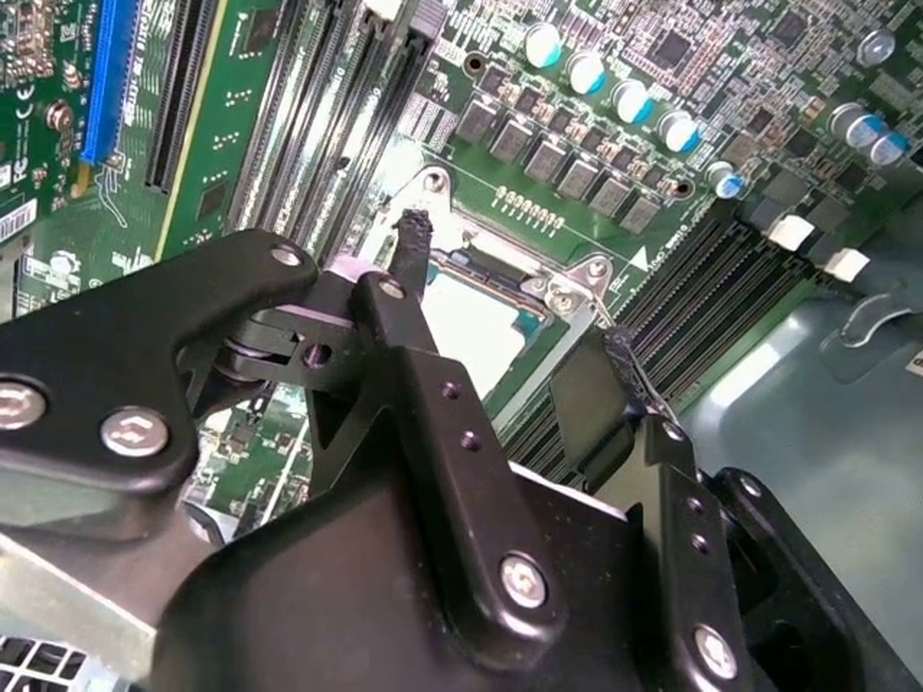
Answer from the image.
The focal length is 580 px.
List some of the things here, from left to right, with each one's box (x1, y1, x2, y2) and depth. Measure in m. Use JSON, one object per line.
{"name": "green motherboard", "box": [0, 0, 923, 518], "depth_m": 0.158}
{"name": "blue expansion slot", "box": [81, 0, 138, 164], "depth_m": 0.135}
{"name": "black memory slot", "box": [146, 0, 218, 193], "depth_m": 0.132}
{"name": "black memory slot", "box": [228, 0, 333, 229], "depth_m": 0.137}
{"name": "black memory slot", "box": [255, 1, 361, 229], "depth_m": 0.139}
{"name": "black memory slot", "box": [287, 13, 389, 245], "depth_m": 0.140}
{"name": "black memory slot", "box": [316, 37, 428, 265], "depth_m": 0.146}
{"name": "cylindrical capacitor", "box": [524, 22, 562, 68], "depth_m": 0.132}
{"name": "cylindrical capacitor", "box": [567, 50, 604, 95], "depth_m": 0.134}
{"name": "cylindrical capacitor", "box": [611, 79, 653, 124], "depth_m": 0.137}
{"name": "cylindrical capacitor", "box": [658, 110, 699, 153], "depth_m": 0.141}
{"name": "cylindrical capacitor", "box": [707, 161, 746, 199], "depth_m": 0.149}
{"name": "white connector", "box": [766, 215, 815, 252], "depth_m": 0.145}
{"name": "white connector", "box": [823, 248, 870, 283], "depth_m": 0.149}
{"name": "cylindrical capacitor", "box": [829, 102, 887, 148], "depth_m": 0.139}
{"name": "cylindrical capacitor", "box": [857, 29, 897, 68], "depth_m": 0.134}
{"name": "cylindrical capacitor", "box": [868, 131, 910, 166], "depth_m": 0.141}

